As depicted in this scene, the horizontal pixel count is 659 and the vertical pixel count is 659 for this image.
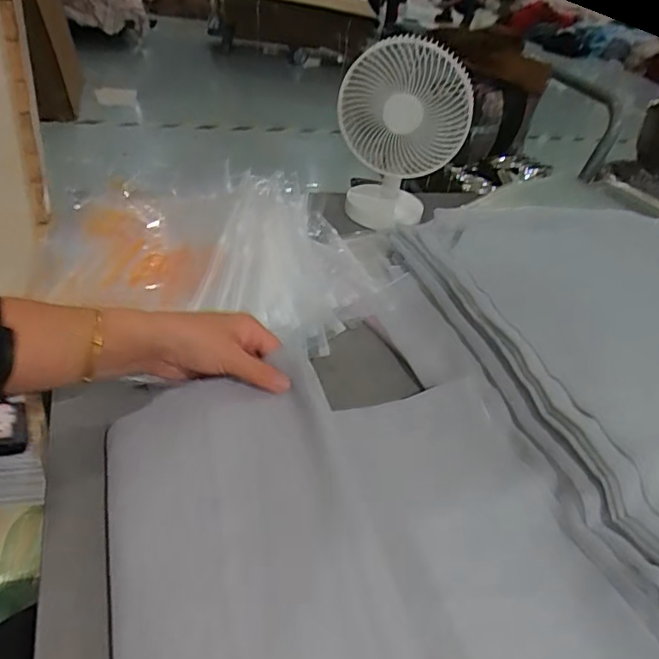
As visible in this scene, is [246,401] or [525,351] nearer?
[246,401]

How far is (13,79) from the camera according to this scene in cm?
60.7

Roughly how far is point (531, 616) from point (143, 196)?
69.3 centimetres

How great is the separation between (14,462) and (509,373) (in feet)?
2.119

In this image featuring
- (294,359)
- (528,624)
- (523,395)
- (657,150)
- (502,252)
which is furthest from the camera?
(657,150)

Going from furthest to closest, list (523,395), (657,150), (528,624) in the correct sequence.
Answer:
(657,150), (523,395), (528,624)

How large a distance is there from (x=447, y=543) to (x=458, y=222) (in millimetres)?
535

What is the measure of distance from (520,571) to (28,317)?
41.8 centimetres

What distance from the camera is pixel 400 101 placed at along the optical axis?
770 millimetres

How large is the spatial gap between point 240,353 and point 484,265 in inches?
14.86

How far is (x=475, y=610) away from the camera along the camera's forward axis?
16.51 inches

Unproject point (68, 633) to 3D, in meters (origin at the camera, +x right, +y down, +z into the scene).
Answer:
(-0.180, 0.210, 0.391)

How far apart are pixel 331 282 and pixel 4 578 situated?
1.951ft

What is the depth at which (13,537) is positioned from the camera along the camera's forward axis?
2.561 feet

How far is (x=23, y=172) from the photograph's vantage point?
2.258 ft

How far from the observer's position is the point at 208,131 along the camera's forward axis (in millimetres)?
2736

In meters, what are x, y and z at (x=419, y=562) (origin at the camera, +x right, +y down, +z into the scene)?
(0.071, 0.182, 0.443)

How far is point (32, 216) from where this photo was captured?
72.1 centimetres

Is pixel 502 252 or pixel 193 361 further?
pixel 502 252

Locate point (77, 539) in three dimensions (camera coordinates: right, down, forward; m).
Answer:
(-0.186, 0.155, 0.418)

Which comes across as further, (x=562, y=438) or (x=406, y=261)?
(x=406, y=261)

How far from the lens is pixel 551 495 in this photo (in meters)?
0.490

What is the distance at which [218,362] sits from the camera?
46.5cm
